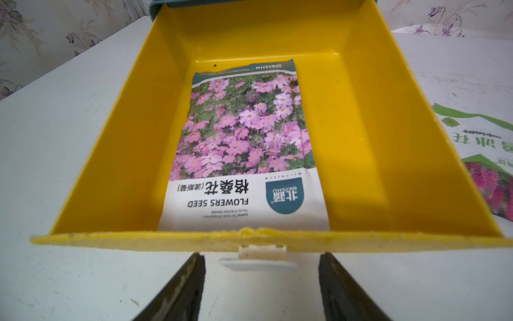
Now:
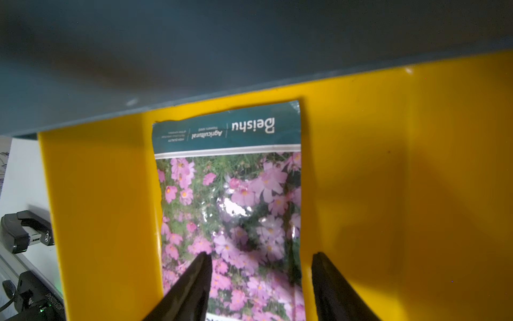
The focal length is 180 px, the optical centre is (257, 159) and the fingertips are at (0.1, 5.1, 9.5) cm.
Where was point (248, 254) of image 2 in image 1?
[267, 117]
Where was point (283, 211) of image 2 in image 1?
[290, 92]
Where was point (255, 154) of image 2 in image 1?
[271, 72]
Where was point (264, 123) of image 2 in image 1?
[275, 65]
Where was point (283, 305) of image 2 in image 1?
[294, 143]
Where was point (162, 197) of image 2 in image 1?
[192, 106]
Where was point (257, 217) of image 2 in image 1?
[274, 95]
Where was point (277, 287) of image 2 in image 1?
[289, 133]
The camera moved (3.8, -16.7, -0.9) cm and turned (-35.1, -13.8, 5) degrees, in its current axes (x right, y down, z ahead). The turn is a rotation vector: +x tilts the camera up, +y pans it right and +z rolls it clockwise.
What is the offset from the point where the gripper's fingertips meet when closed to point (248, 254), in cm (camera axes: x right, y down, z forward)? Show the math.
In image 1: (267, 117)
Lens distortion: small
With the camera's turn undone = (267, 117) rotated by (35.1, 13.8, -5) degrees = (317, -55)
Parallax in y = -55 − 254 = -309 px
Pixels from centre = -55 − 159 = -214 px
Depth = (focal length × move down − pixels from centre × move ahead) ÷ parallax = (180 × (-16.7) − (-214) × (-0.9)) ÷ (-309) = (-3006 − 192.6) ÷ (-309) = -3198.6 ÷ (-309) = 10.4 cm
Right of the camera ≈ -0.5 cm
Down from the camera ≈ 5.1 cm
From the fingertips = (right, down, depth) − fingertips = (-0.5, 5.1, 10.4) − (0.1, 5.1, 9.5) = (-0.6, 0.0, 0.9) cm
Between the fingers? maybe
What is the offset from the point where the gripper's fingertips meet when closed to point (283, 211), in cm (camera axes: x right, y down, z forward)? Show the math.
In image 1: (290, 92)
Lens distortion: small
With the camera's turn undone = (290, 92) rotated by (35.1, 13.8, -5) degrees = (364, -137)
Parallax in y = -137 − 211 = -348 px
Pixels from centre = -137 − 159 = -296 px
Depth = (focal length × move down − pixels from centre × move ahead) ÷ parallax = (180 × (-16.7) − (-296) × (-0.9)) ÷ (-348) = (-3006 − 266.4) ÷ (-348) = -3272.4 ÷ (-348) = 9.4 cm
Right of the camera ≈ 1.4 cm
Down from the camera ≈ 2.5 cm
From the fingertips = (right, down, depth) − fingertips = (1.4, 2.5, 9.4) − (0.1, 5.1, 9.5) = (1.3, -2.6, -0.1) cm
Between the fingers? no
